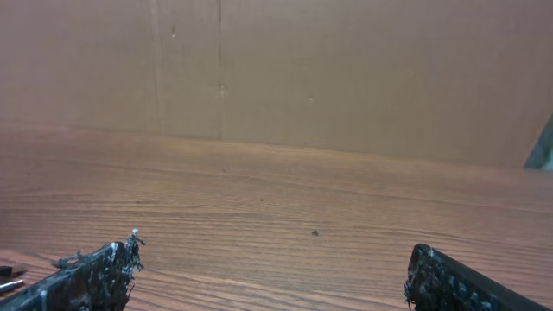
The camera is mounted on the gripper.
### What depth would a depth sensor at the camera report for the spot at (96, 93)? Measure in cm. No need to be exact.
64 cm

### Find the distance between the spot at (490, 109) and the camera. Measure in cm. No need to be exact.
55 cm

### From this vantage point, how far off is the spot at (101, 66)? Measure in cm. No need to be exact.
61 cm

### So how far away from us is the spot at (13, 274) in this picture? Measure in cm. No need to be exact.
30 cm

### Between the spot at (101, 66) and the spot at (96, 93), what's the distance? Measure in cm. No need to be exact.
7 cm

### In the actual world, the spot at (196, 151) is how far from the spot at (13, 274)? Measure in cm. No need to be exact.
34 cm

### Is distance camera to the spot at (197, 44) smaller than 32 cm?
no

